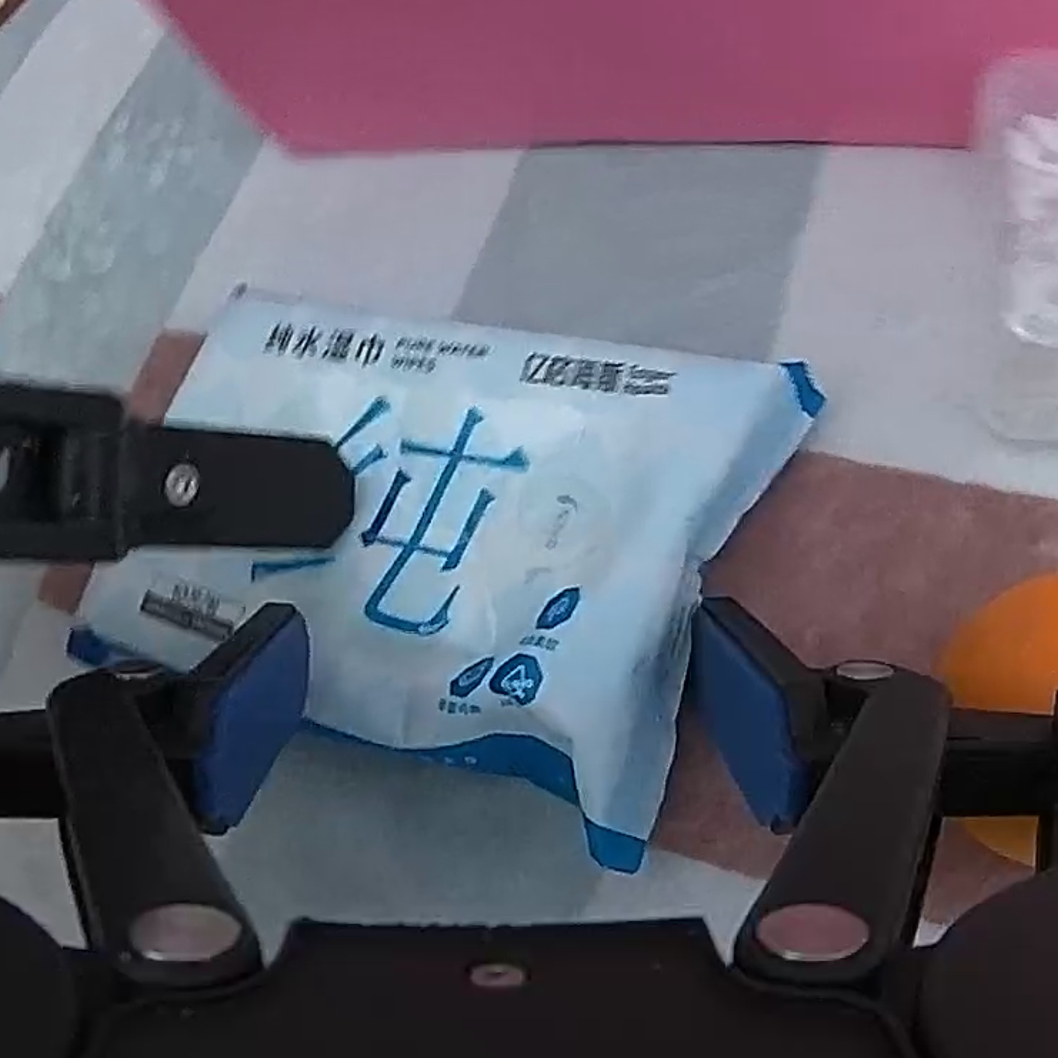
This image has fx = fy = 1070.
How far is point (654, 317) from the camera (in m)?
0.193
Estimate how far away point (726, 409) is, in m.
0.132
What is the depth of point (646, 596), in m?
0.124
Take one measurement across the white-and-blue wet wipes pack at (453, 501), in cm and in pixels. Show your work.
Real size ≈ 5.8 cm
Endpoints: (359, 740), (521, 331)
Apparent size = √((521 - 359)² + (740 - 331)²) = 440 px
